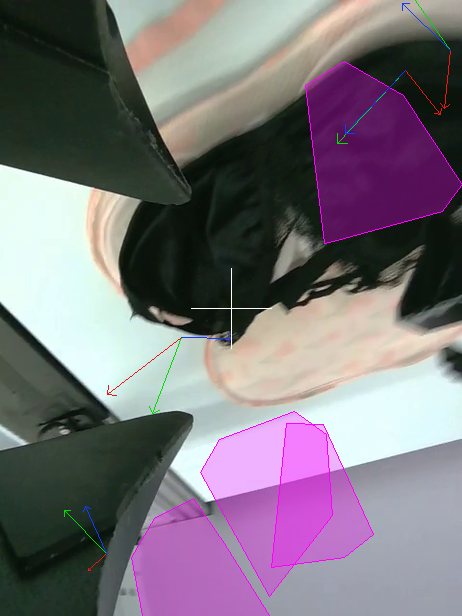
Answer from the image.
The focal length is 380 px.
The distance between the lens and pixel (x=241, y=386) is 42 cm.
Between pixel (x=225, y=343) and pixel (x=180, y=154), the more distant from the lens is pixel (x=225, y=343).
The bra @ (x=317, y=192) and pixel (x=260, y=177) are 5 cm apart.
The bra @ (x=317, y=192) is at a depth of 26 cm.
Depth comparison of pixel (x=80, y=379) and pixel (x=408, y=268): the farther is pixel (x=80, y=379).
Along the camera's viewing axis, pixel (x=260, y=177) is 24 cm out.
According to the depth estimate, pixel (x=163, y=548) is 71 cm from the camera.
